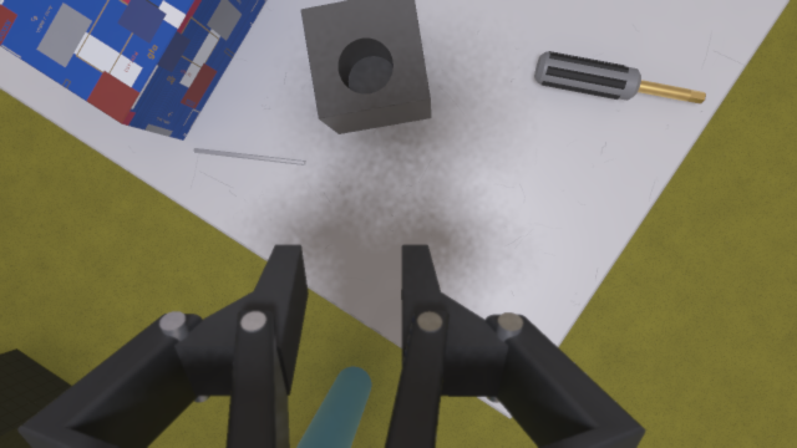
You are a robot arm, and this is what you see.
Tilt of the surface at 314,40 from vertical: 90 deg
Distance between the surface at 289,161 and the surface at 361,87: 7.7 cm
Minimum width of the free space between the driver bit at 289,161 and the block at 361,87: 3.0 cm
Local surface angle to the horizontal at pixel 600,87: 52 deg
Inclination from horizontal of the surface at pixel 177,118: 90 deg
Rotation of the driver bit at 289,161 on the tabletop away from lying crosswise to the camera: 7 deg
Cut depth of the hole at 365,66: 3.8 cm
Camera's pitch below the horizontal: 86 deg
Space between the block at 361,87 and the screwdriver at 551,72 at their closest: 7.3 cm
